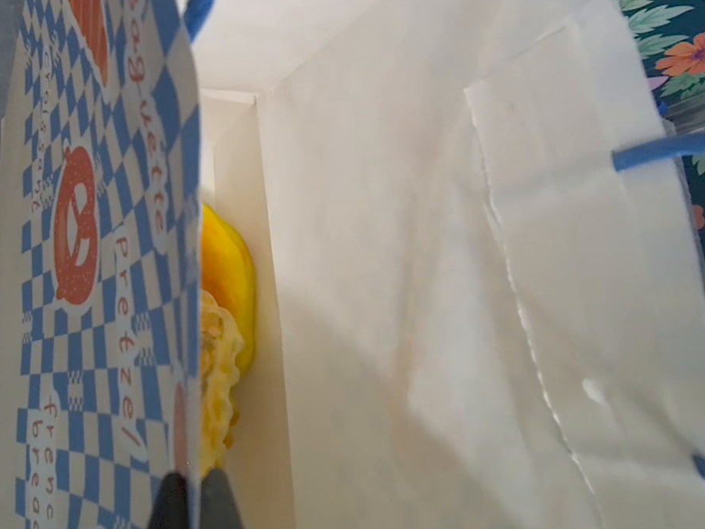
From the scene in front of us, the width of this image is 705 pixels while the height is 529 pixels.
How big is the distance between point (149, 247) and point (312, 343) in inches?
7.53

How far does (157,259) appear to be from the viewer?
0.088 metres

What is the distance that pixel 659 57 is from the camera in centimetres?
75.9

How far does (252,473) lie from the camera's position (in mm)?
306

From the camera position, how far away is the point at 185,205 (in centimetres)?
7.8

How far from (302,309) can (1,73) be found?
0.239m

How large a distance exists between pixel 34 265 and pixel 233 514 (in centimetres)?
13.8

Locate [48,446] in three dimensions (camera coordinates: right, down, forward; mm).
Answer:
(-99, 57, 159)

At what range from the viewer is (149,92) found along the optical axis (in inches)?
3.31

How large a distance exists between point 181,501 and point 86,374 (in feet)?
0.196

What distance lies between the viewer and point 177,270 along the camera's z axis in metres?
0.081

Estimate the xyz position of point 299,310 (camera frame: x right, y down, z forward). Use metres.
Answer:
(-0.030, 0.022, 0.283)

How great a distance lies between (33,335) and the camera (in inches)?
6.88

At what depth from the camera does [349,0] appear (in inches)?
9.09

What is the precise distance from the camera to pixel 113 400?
10.9cm

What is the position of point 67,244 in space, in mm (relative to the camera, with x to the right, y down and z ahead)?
(-81, -4, 136)
